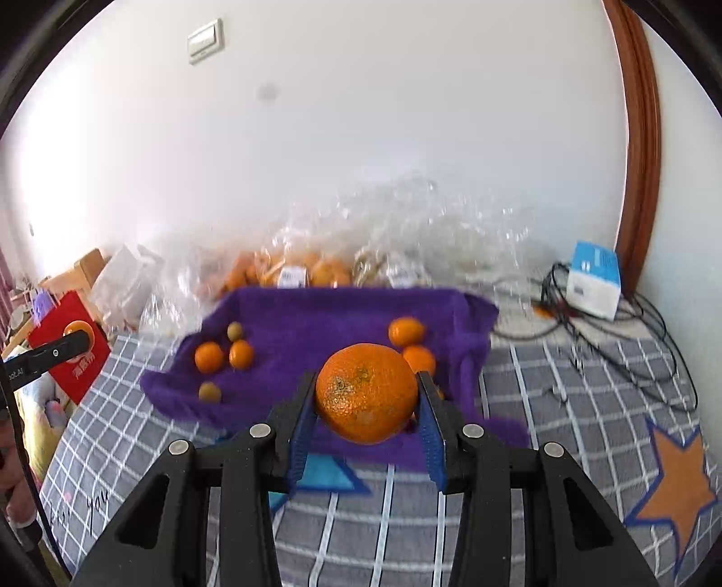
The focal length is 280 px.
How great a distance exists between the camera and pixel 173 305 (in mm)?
390

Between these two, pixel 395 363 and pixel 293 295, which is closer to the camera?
pixel 395 363

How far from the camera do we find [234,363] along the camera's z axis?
0.966ft

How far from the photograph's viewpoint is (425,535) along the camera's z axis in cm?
15.0

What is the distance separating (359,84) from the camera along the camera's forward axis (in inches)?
13.49

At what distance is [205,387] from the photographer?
0.26 meters

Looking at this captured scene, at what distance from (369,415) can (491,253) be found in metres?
0.37

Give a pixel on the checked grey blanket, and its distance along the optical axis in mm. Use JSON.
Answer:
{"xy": [564, 406], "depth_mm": 205}

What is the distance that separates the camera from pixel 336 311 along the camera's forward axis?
0.37m

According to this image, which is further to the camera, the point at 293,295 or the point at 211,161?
the point at 211,161

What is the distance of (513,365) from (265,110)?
54.7 cm

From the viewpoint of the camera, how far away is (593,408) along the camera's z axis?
0.20 metres

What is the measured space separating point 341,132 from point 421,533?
1.714ft

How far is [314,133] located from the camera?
400 millimetres

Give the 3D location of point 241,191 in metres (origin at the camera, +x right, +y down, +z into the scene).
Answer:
(-0.248, -0.227, 0.476)

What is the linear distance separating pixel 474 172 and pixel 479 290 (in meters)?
0.20

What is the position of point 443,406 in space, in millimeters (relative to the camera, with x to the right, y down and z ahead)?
(27, 35, 90)

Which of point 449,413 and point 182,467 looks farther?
point 449,413

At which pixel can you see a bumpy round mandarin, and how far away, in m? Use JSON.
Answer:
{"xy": [366, 393], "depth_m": 0.095}
